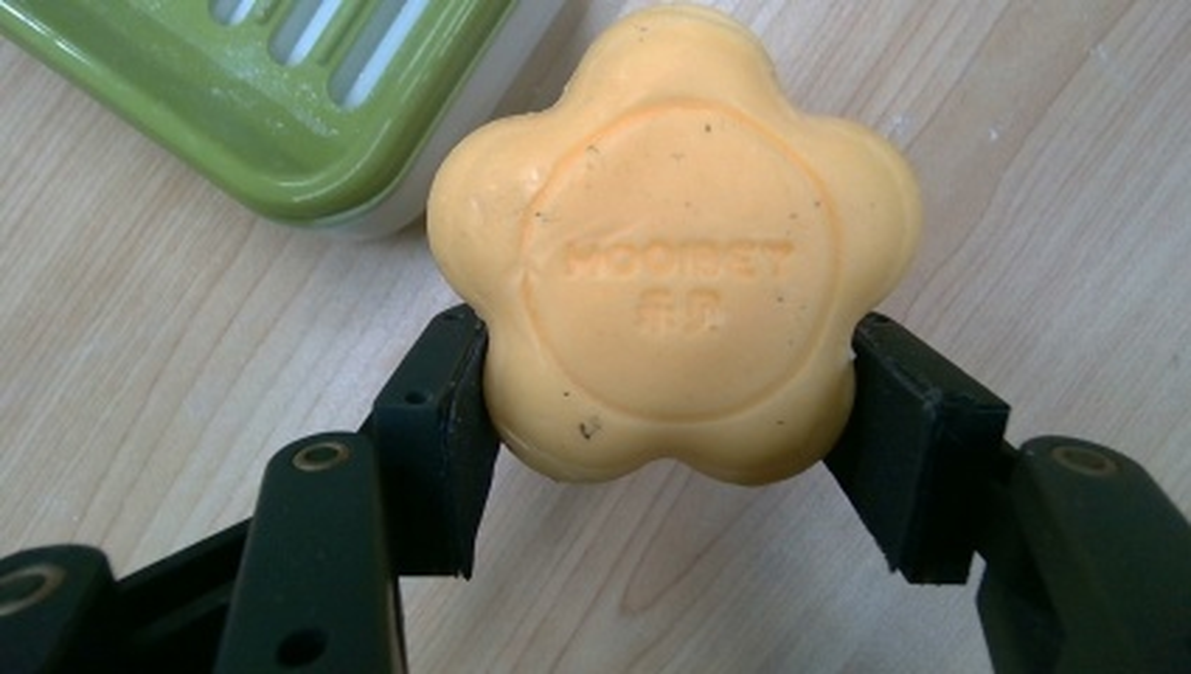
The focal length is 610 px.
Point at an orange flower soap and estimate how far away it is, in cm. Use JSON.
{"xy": [675, 223], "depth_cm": 6.2}
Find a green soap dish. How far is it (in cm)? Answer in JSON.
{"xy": [313, 96], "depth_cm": 13.5}
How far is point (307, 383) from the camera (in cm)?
14.8
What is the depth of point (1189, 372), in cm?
13.1
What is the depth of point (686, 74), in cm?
6.3
